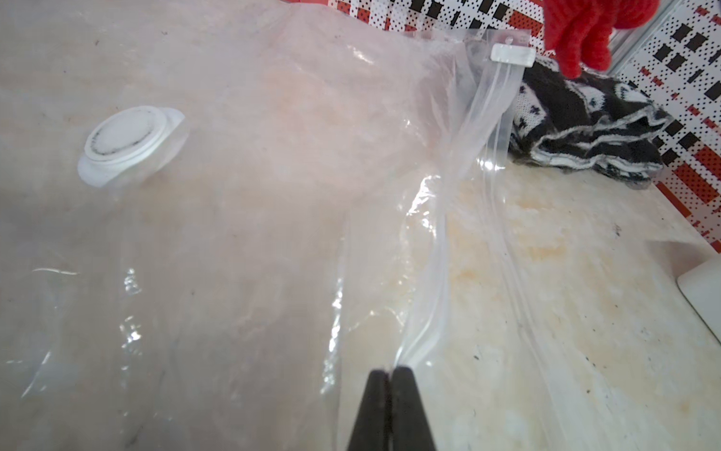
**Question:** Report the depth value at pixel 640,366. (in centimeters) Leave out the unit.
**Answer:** 22.9

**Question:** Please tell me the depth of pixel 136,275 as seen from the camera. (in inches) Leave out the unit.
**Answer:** 6.1

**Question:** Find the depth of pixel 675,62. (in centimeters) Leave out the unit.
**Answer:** 48.9

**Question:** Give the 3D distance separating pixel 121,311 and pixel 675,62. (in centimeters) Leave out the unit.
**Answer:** 78.1

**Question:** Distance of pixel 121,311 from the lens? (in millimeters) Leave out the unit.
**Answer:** 145

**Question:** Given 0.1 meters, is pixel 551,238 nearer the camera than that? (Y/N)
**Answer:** N

